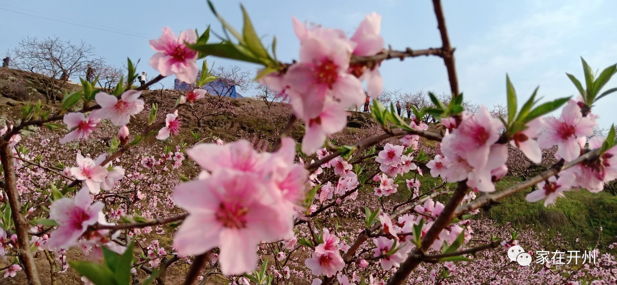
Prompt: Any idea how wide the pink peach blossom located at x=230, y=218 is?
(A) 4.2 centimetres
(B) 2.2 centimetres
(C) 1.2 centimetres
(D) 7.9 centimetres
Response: A

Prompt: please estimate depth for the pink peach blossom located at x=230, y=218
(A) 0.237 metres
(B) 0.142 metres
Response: B

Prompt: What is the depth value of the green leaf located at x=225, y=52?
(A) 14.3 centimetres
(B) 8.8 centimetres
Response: A

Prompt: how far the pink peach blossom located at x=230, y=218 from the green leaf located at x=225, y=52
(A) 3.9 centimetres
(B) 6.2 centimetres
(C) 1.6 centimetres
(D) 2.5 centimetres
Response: B

